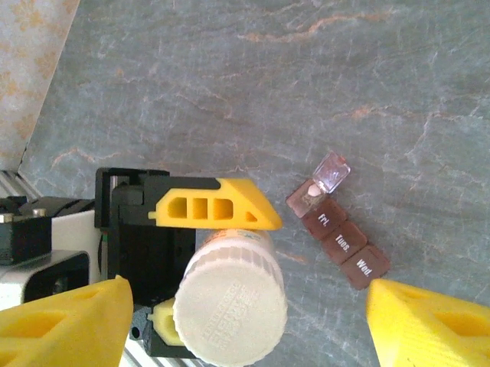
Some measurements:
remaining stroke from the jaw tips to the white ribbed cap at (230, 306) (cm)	0.6
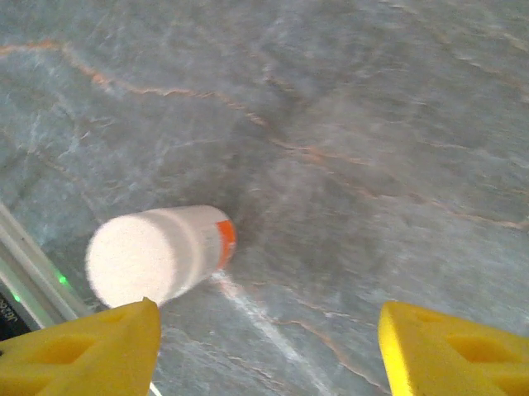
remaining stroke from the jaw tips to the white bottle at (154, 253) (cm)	3.7
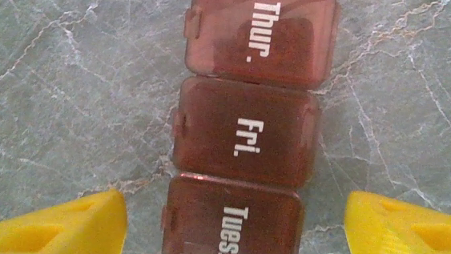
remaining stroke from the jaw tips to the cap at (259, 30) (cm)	1.4
